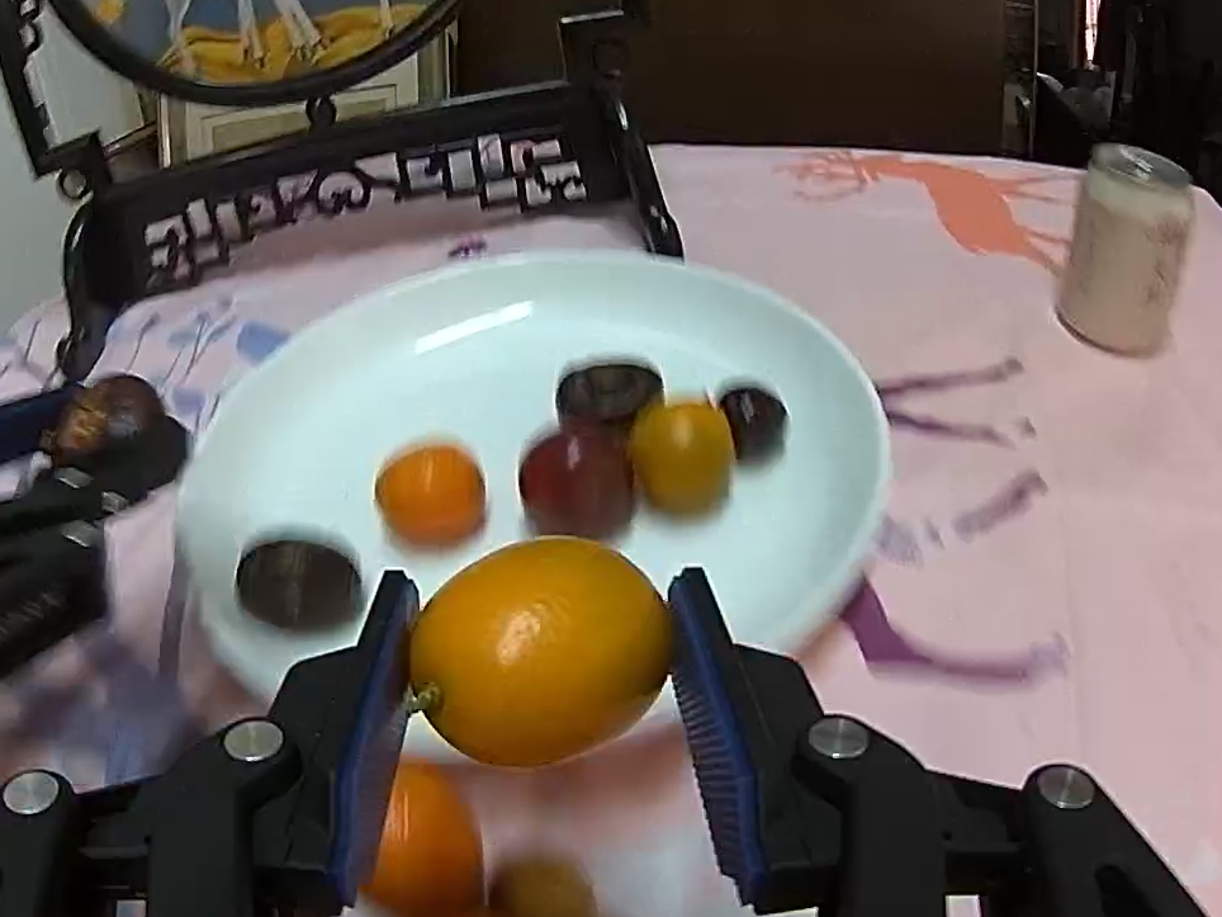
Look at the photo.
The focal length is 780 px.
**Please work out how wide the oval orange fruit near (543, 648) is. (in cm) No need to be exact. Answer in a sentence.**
The true width of the oval orange fruit near (543, 648) is 4 centimetres.

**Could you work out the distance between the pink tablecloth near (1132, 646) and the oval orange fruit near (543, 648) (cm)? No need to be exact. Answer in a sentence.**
The vector from the pink tablecloth near (1132, 646) to the oval orange fruit near (543, 648) has a length of 21 centimetres.

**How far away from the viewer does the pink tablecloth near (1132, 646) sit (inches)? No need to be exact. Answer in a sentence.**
Measured from the camera, the pink tablecloth near (1132, 646) is 7 inches away.

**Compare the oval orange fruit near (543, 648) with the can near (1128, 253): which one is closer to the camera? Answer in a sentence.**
When the oval orange fruit near (543, 648) and the can near (1128, 253) are compared by distance to the camera, the closer is the oval orange fruit.

